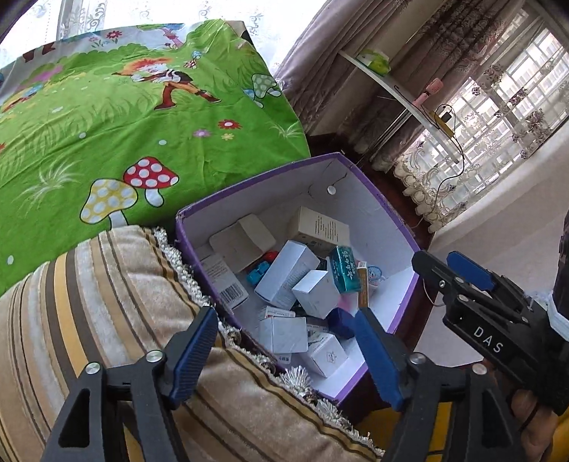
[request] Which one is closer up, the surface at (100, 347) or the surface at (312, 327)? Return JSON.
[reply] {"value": "surface at (100, 347)"}
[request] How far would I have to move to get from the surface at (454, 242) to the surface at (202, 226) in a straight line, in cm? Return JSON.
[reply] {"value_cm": 147.0}
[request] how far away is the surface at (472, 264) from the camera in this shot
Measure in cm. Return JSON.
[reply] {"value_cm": 16.6}
